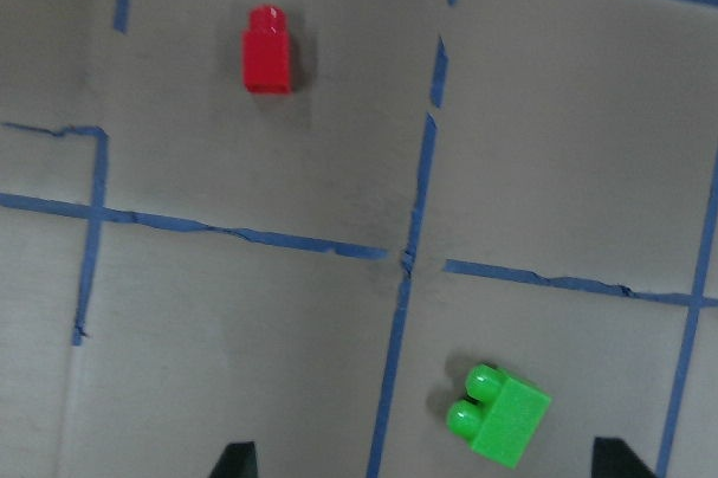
Vertical offset of the red block at 266,38 w.r.t. gripper axis, end-effector frame. No need to be exact. Don't use digits. -> Up by eighteen centimetres
How far apart are the jaw tips and the green block at 498,425? No need to be exact. Don't use digits. -> Twenty-seven centimetres
I need the approach-axis distance from the fingertips to the red block at 266,38. No need to be exact. Don't use digits. -> Twenty-four centimetres
In order to align with the red block at 266,38, should the arm translate left or right? -> Left
